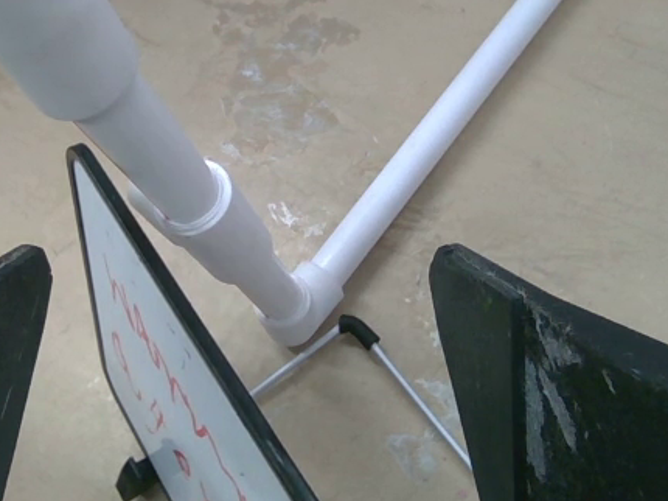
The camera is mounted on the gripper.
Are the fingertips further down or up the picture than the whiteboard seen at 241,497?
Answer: In the picture, the fingertips appear further up.
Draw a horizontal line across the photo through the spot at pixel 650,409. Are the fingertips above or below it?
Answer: In the photo, the fingertips are above the spot at pixel 650,409.
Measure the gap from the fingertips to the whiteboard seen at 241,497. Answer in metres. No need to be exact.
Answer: It's 0.12 m.
